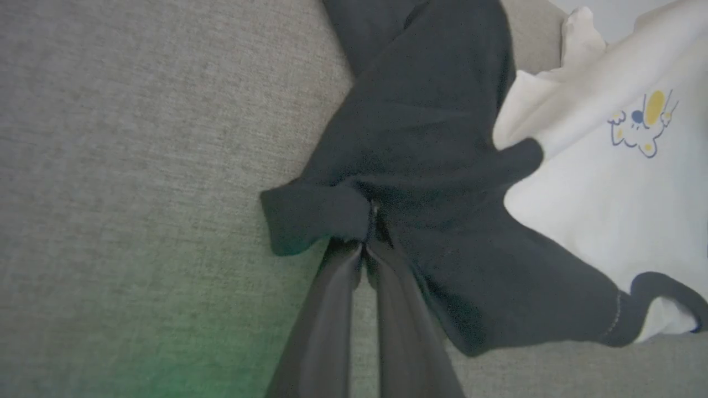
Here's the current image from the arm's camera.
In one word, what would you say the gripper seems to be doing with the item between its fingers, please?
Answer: Grasping
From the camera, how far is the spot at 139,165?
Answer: 94 mm.
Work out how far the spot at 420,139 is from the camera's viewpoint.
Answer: Approximately 142 mm.
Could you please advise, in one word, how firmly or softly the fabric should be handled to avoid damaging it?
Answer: Gently
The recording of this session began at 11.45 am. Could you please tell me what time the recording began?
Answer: 11.45 am
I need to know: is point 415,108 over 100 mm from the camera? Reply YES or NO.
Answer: YES
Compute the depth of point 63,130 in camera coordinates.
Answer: The depth is 89 mm.
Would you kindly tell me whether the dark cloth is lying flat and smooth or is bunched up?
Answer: Bunched up
